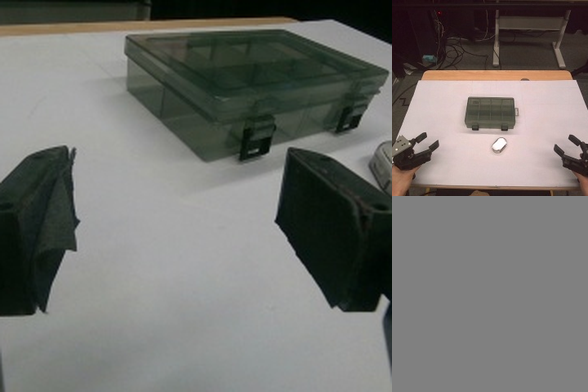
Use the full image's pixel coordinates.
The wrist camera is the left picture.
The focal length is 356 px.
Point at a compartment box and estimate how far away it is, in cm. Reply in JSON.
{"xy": [255, 90], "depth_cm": 24.1}
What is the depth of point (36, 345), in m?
0.141
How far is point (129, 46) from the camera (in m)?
0.295
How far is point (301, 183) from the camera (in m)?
0.099
